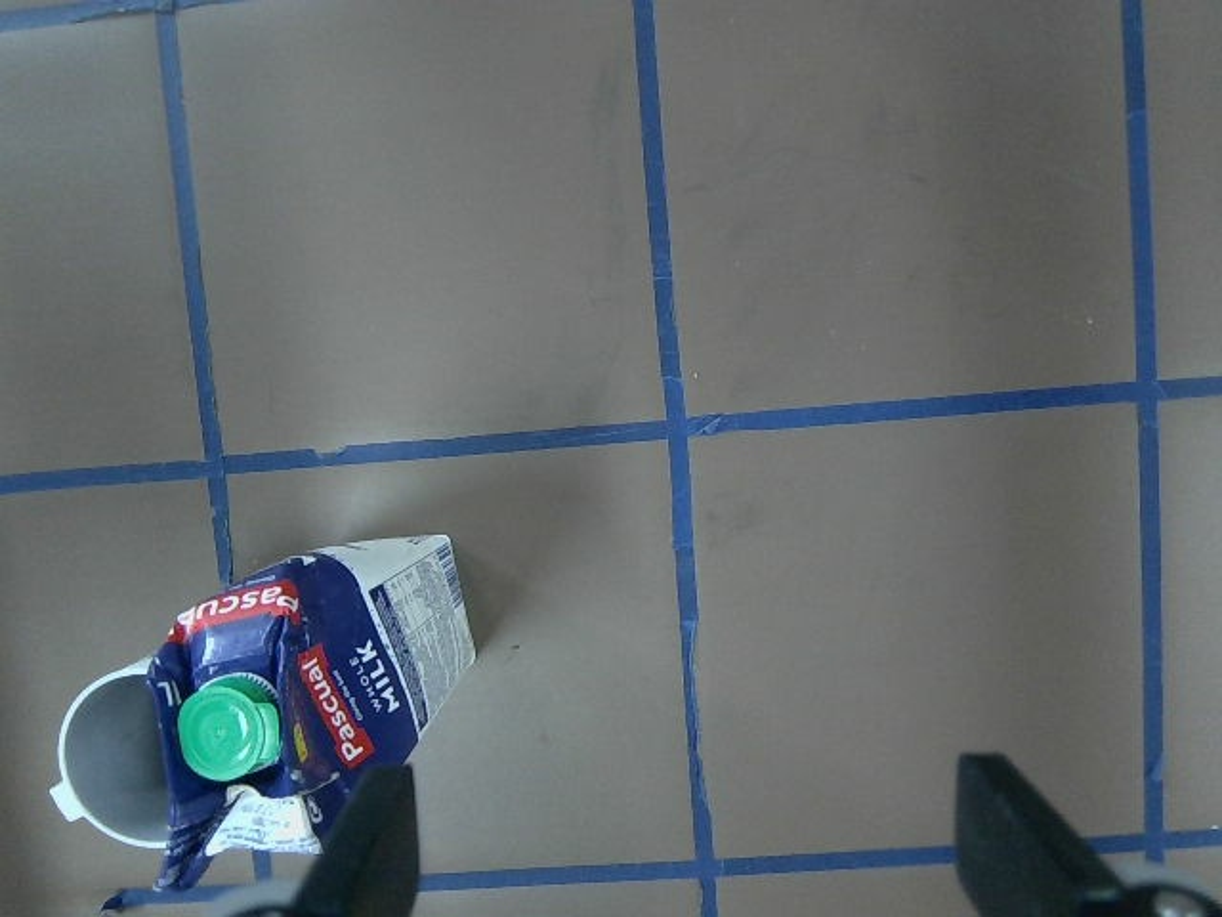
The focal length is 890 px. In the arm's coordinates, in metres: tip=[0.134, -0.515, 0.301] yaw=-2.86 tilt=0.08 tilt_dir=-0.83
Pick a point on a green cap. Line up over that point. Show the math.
Green cap: at (231, 717)
Where the gripper would land: (665, 556)
Error right in the image ≈ -0.133 m
Error up in the image ≈ -0.020 m
Image right, in the arm's axes = (cos(yaw), sin(yaw)) = (cos(-2.86), sin(-2.86)) = (-0.961, -0.278)
Image up, in the arm's axes = (-sin(yaw), cos(yaw)) = (0.278, -0.961)
Move = error right × image right + error up × image up = -0.133 × (-0.961, -0.278) + (-0.020) × (0.278, -0.961) = (0.122, 0.056) m
New position = tip + move = (0.134, -0.515) + (0.122, 0.056) = (0.256, -0.459) m
Distance to move = √(0.122² + 0.056²) = 0.134 m
Lined up already (within 0.02 m)? 0.134 ≥ 0.02, so no
